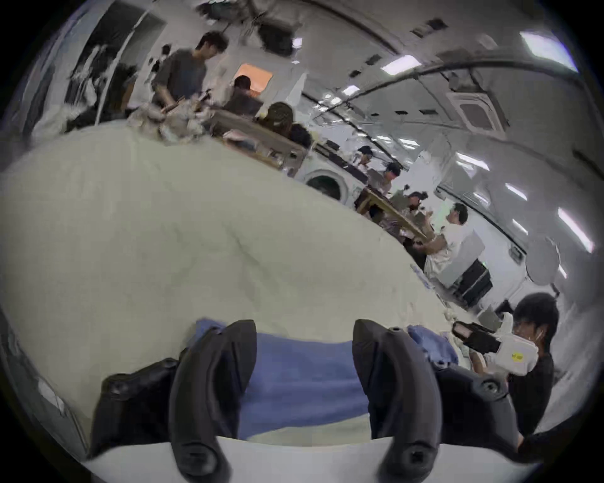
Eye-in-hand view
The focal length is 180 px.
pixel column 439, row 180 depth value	213.7 inches
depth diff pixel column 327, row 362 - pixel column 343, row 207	-33.5 inches
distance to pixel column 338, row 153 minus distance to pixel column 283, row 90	-121.3 inches
